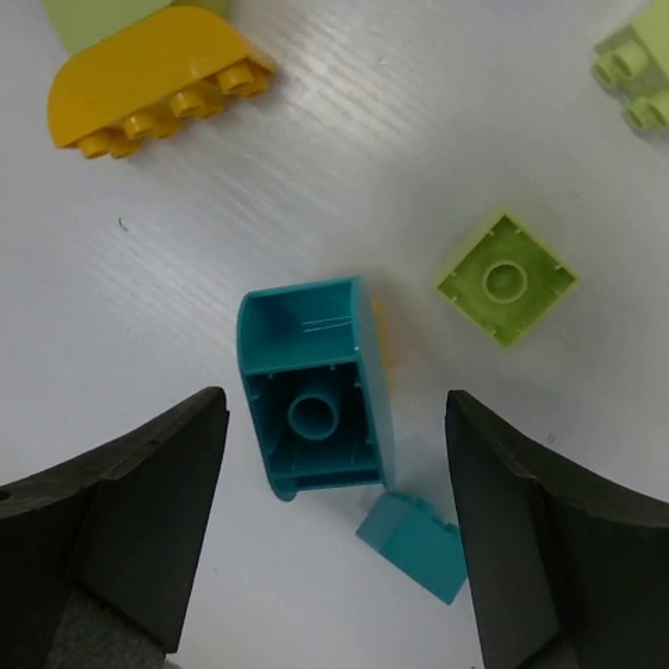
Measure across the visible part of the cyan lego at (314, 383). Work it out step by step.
True size ≈ 5.8 cm
Endpoints: (300, 286), (329, 487)
Size in pixels = √((329 - 300)² + (487 - 286)²) = 203 px
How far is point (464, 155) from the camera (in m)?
0.174
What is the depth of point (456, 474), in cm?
13.2
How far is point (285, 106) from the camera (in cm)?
17.6
